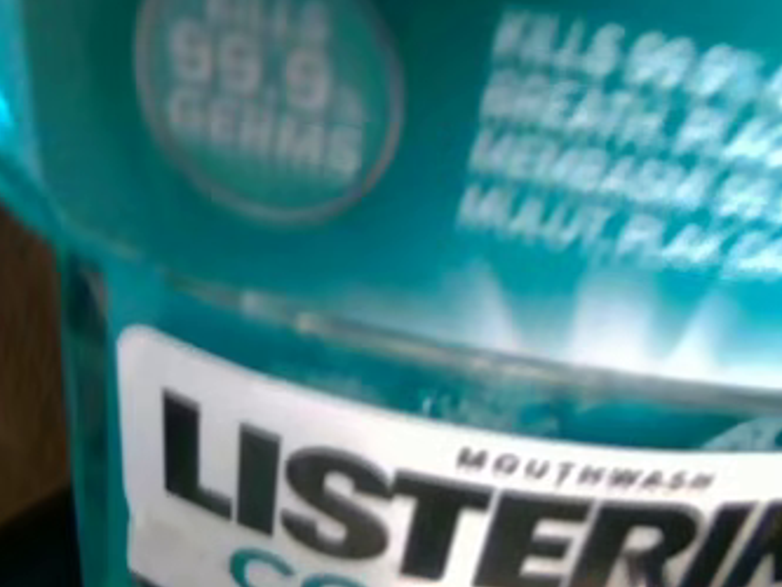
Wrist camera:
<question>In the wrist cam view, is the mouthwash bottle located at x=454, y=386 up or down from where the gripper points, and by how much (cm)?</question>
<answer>4.2 cm up</answer>
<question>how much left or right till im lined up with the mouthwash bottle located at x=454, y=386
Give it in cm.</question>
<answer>0.2 cm right</answer>
